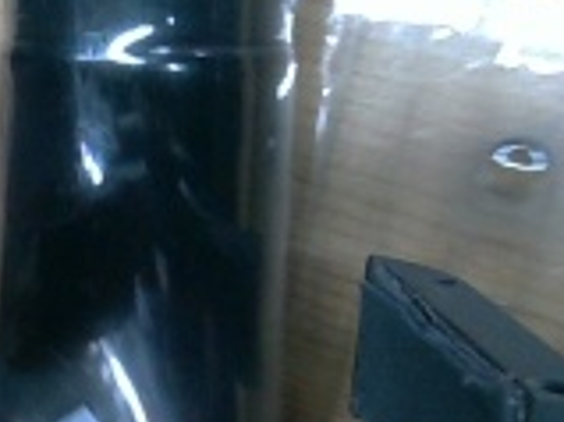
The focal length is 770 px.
Range to the black tube seen at (143, 285)?
Answer: around 3.4in
Guess how far the spot at (530, 171) is from the lens.
Answer: around 4.8in
How far does the camera sit from the spot at (345, 186)?
Answer: around 5.0in
Find the real distance, not the image one, between the black tube seen at (143, 285) and the spot at (345, 186).
Answer: around 1.9in
Report the depth value at the spot at (402, 76).
Answer: around 4.9in
